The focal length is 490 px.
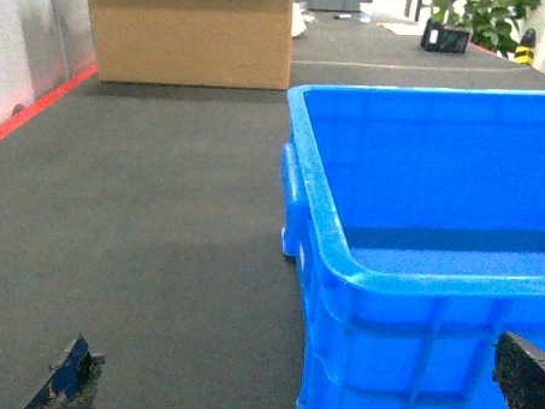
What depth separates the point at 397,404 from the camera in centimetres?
24.9

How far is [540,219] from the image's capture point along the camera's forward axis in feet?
1.812

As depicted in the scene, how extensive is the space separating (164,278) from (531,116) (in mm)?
397

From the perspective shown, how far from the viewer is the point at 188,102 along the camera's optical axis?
105.4 centimetres

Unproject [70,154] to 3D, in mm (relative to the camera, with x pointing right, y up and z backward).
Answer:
(-322, 79, -771)

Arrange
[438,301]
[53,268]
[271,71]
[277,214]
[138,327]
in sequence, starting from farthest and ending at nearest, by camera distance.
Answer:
[271,71] > [277,214] > [53,268] > [138,327] > [438,301]

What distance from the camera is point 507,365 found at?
0.100 m

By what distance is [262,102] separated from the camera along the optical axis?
1072 mm

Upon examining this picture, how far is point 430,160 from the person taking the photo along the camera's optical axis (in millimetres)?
516

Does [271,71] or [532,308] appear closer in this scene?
[532,308]

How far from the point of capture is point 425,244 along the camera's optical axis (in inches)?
20.77

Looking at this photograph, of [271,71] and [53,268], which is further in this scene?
[271,71]

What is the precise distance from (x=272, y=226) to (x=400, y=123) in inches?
7.24

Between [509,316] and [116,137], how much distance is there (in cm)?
75.3

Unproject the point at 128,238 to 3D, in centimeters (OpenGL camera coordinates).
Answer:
(-16.4, -3.9, -54.6)

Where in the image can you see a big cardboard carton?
(193,25)

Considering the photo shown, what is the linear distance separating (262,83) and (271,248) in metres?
0.701

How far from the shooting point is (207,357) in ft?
1.254
